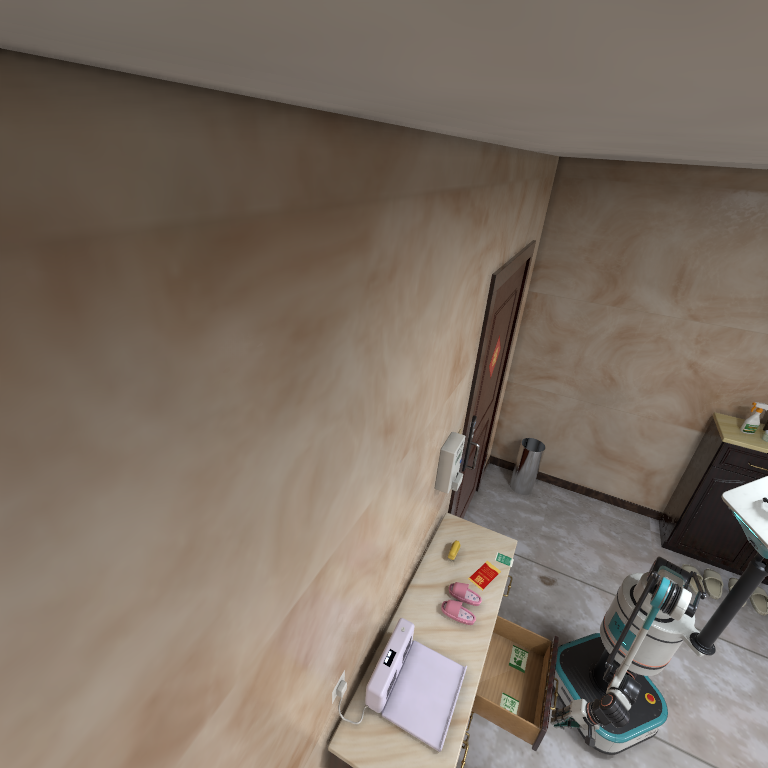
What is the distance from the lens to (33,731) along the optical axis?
426 mm

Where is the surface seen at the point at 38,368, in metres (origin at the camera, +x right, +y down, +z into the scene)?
(-0.283, -0.013, 0.343)

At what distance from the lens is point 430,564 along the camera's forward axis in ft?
6.825

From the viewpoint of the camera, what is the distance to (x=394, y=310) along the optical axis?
0.977m

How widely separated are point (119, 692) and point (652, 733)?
268.2 centimetres

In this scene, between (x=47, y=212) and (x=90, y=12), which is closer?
(x=90, y=12)

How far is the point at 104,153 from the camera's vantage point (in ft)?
1.129

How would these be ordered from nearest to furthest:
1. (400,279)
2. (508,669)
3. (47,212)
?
1. (47,212)
2. (400,279)
3. (508,669)

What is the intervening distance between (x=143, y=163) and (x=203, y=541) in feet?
1.539

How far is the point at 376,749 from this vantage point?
4.672ft

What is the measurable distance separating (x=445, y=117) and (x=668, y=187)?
9.259 feet

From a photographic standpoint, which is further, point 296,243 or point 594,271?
point 594,271

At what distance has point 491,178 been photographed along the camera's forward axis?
4.692 feet

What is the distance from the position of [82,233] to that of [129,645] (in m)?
0.479

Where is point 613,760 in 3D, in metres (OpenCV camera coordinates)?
(1.142, 1.874, 2.084)

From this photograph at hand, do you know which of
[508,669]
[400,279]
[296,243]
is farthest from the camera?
[508,669]

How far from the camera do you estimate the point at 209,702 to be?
0.710m

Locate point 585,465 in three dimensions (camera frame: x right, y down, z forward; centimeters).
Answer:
(175.0, 70.8, 363.5)

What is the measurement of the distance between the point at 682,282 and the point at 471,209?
7.420 ft

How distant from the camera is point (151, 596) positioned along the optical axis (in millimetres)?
524

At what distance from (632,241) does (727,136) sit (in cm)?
266.9

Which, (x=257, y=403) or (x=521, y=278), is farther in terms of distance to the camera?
(x=521, y=278)

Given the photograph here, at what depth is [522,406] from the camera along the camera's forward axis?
12.050ft
